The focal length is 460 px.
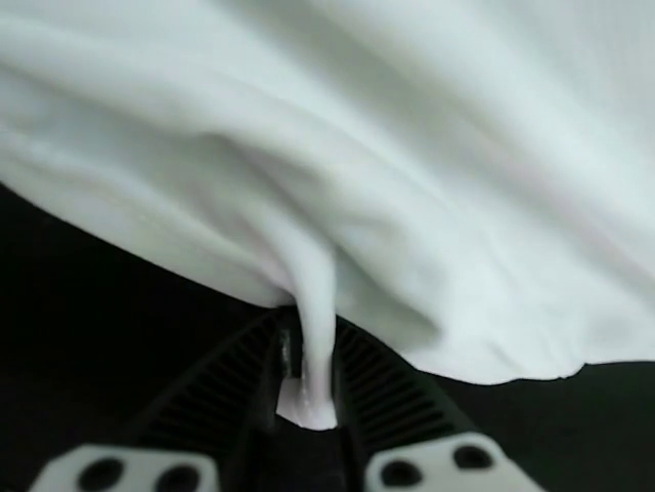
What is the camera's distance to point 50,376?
0.457ft

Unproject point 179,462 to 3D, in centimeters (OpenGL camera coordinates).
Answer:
(-2.8, -3.8, -8.2)

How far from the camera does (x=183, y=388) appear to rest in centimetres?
10.5

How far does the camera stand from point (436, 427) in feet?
0.316

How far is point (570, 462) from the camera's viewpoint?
0.167 m

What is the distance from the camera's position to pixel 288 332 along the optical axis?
0.134m

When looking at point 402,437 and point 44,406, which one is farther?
point 44,406

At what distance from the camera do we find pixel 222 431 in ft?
0.313

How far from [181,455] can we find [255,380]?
0.028 meters

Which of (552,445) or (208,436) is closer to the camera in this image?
(208,436)

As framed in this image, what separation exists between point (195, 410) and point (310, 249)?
55 millimetres

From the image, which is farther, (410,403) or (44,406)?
(44,406)

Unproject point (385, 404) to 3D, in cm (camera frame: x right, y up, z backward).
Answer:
(1.0, -3.5, -10.4)

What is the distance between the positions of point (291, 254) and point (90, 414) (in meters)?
0.083

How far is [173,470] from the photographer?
81 millimetres

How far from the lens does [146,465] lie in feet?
0.264
